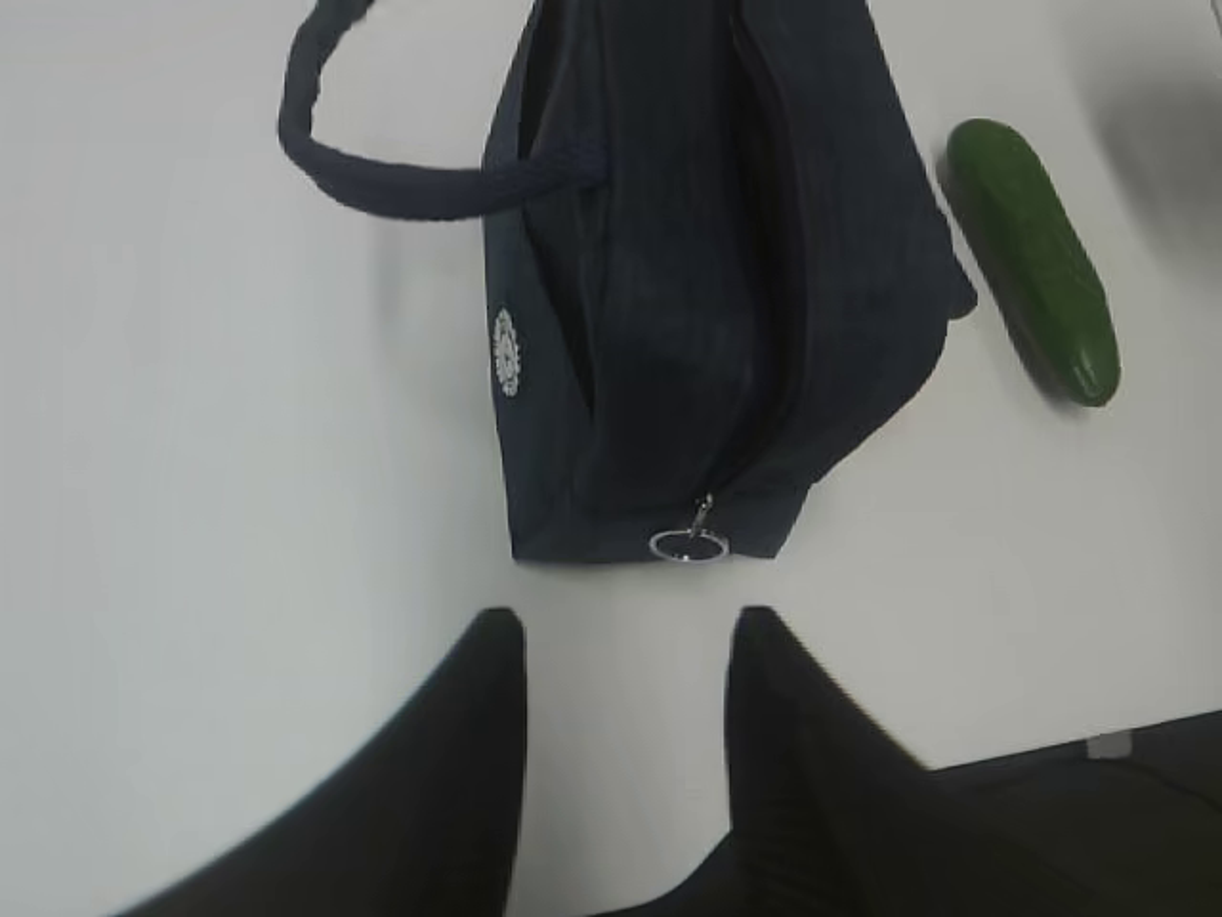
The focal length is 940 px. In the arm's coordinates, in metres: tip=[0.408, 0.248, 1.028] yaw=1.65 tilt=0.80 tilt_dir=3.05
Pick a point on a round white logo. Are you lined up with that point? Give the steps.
Round white logo: at (506, 354)
Going straight down, the gripper lands at: (493, 790)
Gap right in the picture ~ -0.008 m
Gap up in the picture ~ 0.164 m
Picture right, in the arm's axes = (cos(yaw), sin(yaw)) = (cos(1.65), sin(1.65)) = (-0.079, 0.997)
Picture up, in the arm's axes = (-sin(yaw), cos(yaw)) = (-0.997, -0.079)
Move = gap right * picture right + gap up * picture up = -0.008 * (-0.079, 0.997) + 0.164 * (-0.997, -0.079) = (-0.163, -0.021) m
Goal = tip + move = (0.408, 0.248) + (-0.163, -0.021) = (0.245, 0.227) m
Distance to move = sqrt((-0.163)**2 + (-0.021)**2) = 0.164 m
Lined up (within 0.02 m)? 0.164 >= 0.02, so no
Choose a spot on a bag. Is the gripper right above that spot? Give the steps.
Bag: at (728, 281)
Going straight down, the gripper lands at: (493, 790)
Gap right in the picture ~ 0.052 m
Gap up in the picture ~ 0.135 m
Picture right, in the arm's axes = (cos(yaw), sin(yaw)) = (cos(1.65), sin(1.65)) = (-0.079, 0.997)
Picture up, in the arm's axes = (-sin(yaw), cos(yaw)) = (-0.997, -0.079)
Move = gap right * picture right + gap up * picture up = 0.052 * (-0.079, 0.997) + 0.135 * (-0.997, -0.079) = (-0.139, 0.041) m
Goal = tip + move = (0.408, 0.248) + (-0.139, 0.041) = (0.269, 0.289) m
Distance to move = sqrt((-0.139)**2 + 0.041**2) = 0.145 m
Lined up (within 0.02 m)? 0.145 >= 0.02, so no
